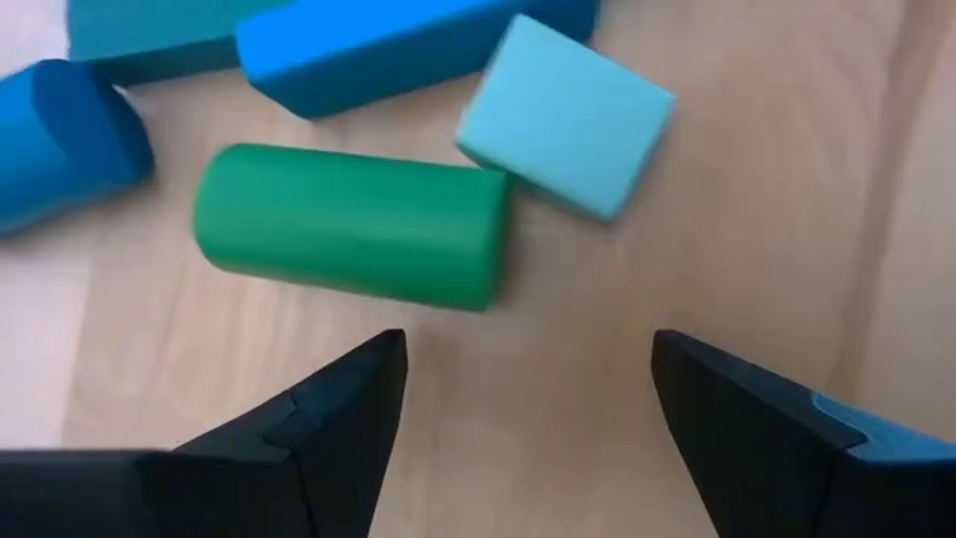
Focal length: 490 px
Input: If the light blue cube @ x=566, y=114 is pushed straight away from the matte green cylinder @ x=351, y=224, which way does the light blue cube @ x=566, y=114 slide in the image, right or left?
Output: Right.
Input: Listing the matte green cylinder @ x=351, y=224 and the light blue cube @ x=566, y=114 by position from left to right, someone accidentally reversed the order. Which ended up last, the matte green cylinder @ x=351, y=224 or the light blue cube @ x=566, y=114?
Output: The matte green cylinder.
